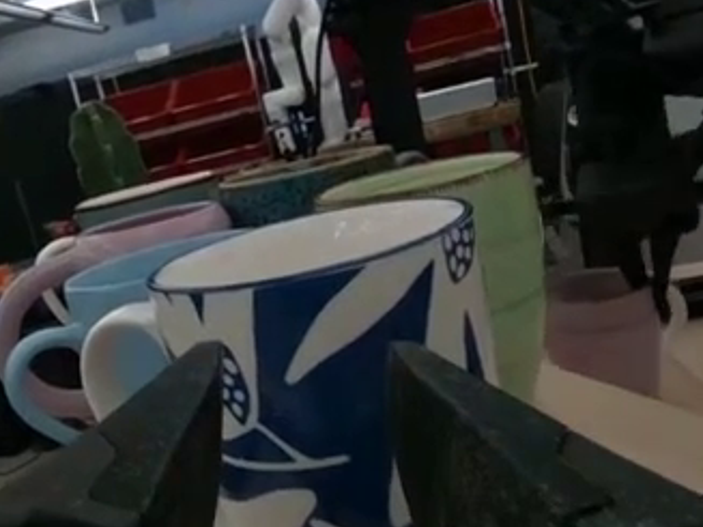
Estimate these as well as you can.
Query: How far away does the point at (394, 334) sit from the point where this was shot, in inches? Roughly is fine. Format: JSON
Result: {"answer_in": 6}
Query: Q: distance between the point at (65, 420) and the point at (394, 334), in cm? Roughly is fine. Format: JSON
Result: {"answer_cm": 17}
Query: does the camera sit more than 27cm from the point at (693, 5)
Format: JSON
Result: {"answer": true}
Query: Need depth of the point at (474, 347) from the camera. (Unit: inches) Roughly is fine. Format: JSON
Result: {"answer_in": 6}
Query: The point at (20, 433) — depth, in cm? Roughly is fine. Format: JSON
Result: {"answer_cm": 290}
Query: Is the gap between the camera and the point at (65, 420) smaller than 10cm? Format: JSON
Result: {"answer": false}
